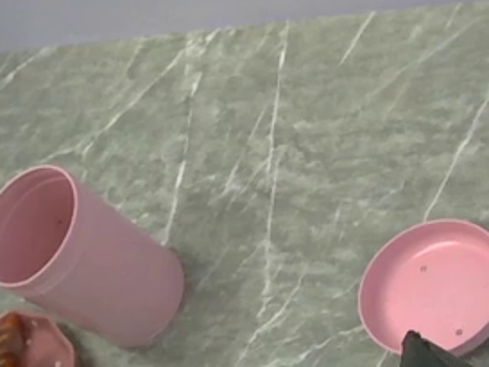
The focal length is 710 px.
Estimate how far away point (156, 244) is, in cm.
63.2
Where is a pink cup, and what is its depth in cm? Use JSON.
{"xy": [29, 235], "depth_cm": 60.8}
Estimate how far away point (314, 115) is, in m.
0.660
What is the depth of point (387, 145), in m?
0.609
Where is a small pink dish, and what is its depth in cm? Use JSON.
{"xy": [434, 283], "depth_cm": 53.3}
